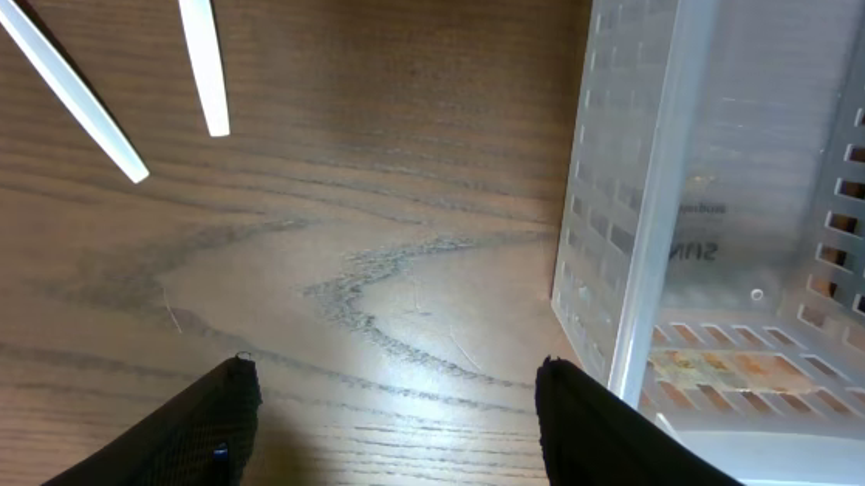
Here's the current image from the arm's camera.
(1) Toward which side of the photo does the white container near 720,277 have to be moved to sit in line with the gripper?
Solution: left
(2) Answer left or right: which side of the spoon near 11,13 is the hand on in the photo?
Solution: right
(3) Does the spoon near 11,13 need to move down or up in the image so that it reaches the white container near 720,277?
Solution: down
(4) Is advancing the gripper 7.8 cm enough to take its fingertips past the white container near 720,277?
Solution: no
